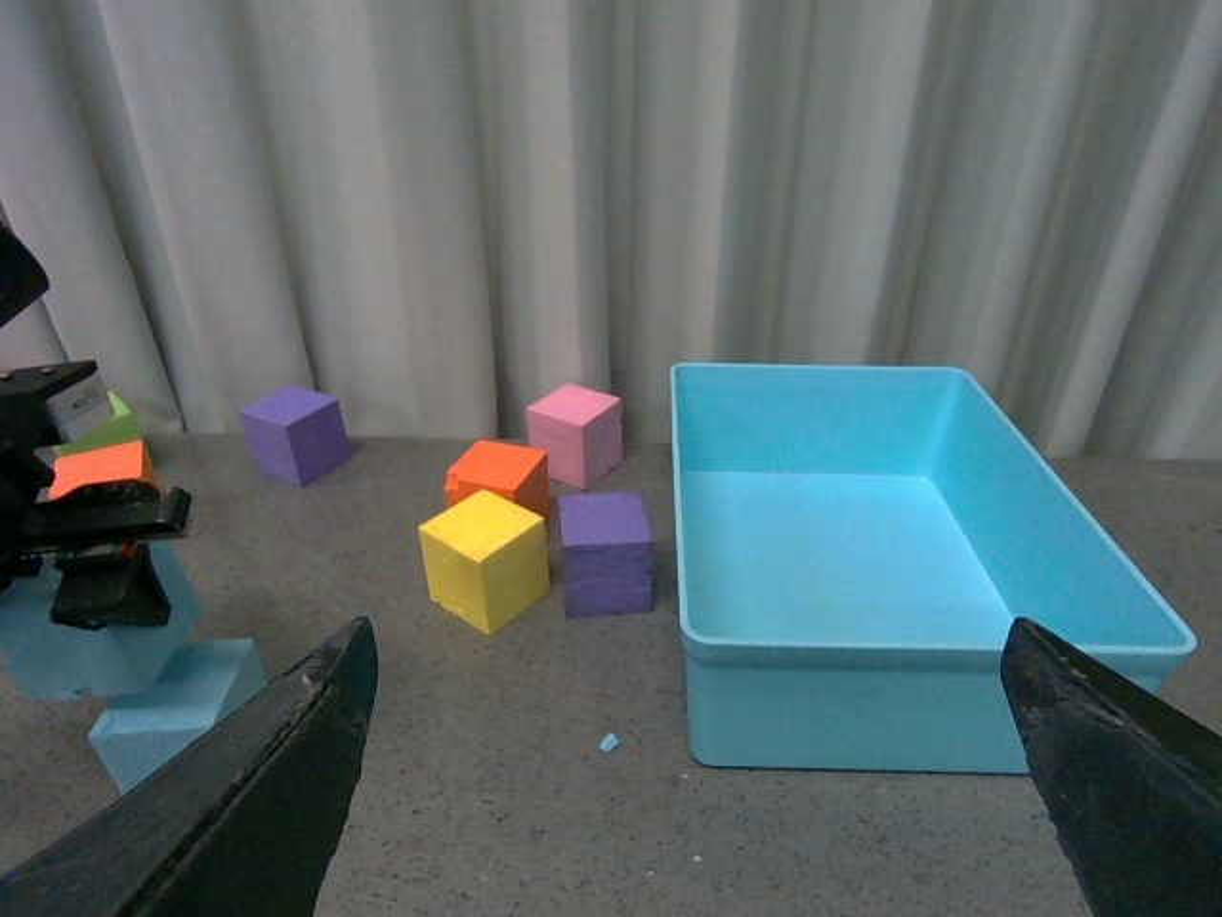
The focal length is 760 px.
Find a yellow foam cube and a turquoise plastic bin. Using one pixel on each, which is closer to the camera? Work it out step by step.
Yellow foam cube: at (485, 545), depth ≈ 47.5 cm
Turquoise plastic bin: at (871, 524), depth ≈ 59.9 cm
Comparison: 47.5 < 59.9
Closer to the camera: yellow foam cube
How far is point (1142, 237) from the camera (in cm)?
62.3
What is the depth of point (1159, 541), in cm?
59.0
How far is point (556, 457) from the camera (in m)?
0.66
